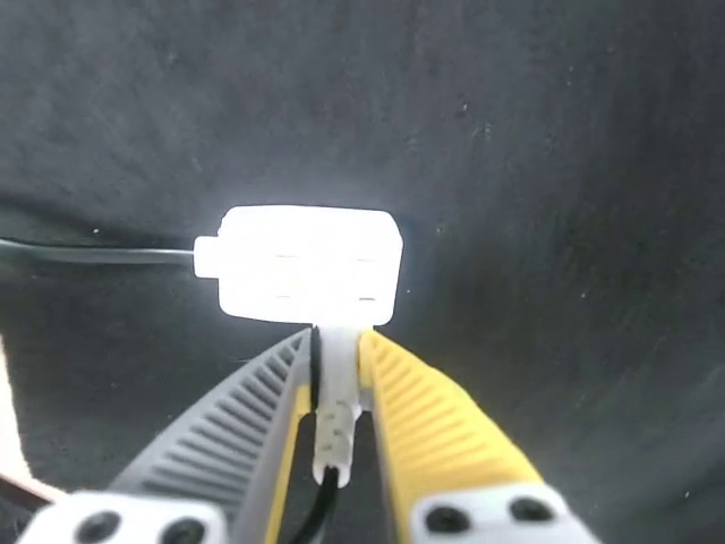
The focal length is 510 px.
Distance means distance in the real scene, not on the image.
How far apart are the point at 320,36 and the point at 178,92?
40 mm

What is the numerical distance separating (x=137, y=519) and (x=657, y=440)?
8.91 inches

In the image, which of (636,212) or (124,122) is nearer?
(124,122)

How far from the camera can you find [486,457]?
8.8 centimetres

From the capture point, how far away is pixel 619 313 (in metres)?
0.191

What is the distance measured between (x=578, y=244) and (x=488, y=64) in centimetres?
7.0

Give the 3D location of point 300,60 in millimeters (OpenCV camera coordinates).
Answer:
(-13, -55, 138)

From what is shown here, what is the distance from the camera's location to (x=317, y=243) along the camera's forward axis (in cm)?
13.2

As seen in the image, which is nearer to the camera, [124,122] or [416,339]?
[124,122]

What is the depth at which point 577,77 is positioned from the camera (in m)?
0.151

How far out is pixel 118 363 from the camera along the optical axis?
0.169m

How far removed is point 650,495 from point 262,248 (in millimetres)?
224

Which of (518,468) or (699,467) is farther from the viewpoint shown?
(699,467)

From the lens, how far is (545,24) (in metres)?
0.143

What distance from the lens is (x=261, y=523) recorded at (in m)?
0.079

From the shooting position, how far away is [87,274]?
154mm

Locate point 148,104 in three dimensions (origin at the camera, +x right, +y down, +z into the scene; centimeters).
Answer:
(-5.3, -4.3, 13.8)
